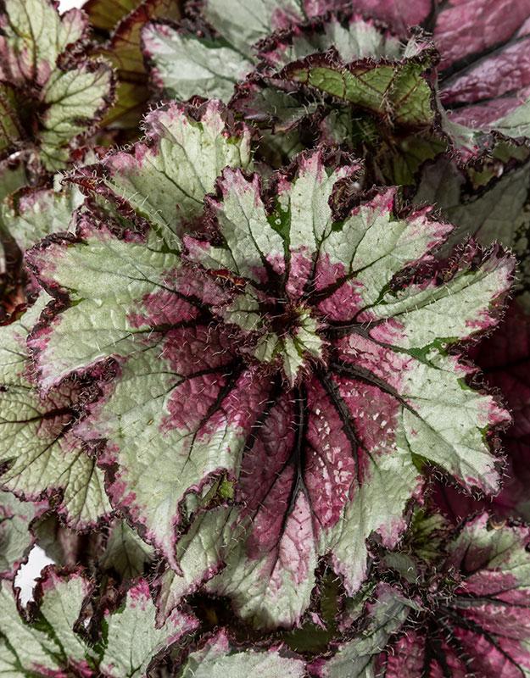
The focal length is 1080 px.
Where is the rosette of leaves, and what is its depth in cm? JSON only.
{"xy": [267, 361], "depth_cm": 35.1}
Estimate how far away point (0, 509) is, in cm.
41.0
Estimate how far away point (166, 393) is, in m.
0.340
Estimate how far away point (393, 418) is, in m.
0.346
